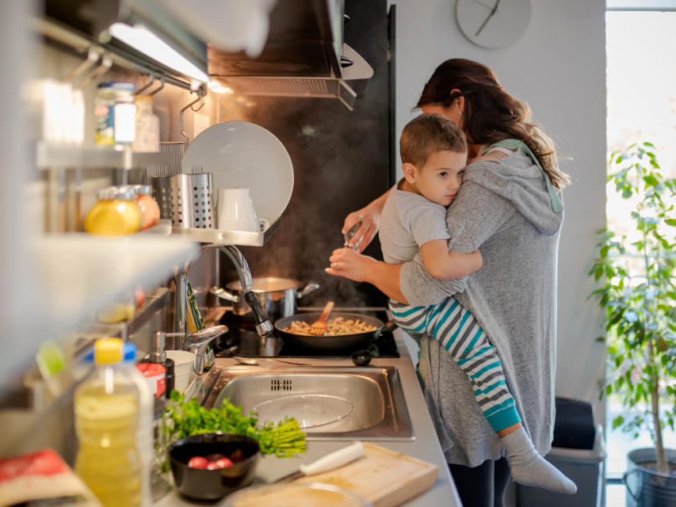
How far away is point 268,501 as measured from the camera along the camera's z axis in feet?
2.95

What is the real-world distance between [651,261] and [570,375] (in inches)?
32.5

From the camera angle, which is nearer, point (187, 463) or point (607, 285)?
point (187, 463)

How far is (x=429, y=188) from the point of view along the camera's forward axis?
1604mm

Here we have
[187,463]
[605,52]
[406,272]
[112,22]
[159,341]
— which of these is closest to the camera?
[112,22]

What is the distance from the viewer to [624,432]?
3.38m

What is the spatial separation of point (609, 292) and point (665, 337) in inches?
12.0

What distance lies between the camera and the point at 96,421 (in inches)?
33.5

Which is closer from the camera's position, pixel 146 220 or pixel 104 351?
pixel 104 351

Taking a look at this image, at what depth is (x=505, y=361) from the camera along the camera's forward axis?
162 centimetres

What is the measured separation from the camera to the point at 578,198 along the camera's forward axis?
3106 mm

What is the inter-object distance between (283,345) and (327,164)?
88cm

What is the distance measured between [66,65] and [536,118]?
2.53 metres

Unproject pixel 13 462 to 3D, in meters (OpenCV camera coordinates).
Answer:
(-0.37, 0.24, 0.76)

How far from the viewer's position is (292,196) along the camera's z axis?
263cm

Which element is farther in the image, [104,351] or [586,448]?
[586,448]

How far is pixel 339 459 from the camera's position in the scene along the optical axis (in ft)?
3.61

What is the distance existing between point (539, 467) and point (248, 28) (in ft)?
4.13

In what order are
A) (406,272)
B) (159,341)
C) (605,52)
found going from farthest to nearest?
1. (605,52)
2. (406,272)
3. (159,341)

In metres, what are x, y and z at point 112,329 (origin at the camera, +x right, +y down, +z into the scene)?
(-0.35, 0.12, 1.01)

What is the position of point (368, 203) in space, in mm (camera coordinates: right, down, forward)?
(119, -196, 2611)

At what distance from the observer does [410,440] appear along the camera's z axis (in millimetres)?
1283

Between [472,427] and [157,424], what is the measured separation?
84 cm
